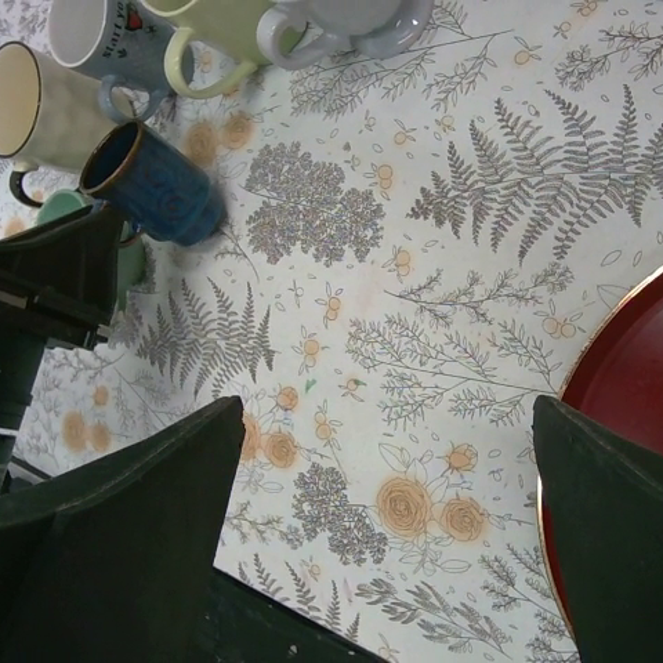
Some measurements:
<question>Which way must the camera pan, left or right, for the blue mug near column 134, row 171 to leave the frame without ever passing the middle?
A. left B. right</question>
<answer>B</answer>
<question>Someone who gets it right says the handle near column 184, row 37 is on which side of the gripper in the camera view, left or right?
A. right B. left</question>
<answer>B</answer>
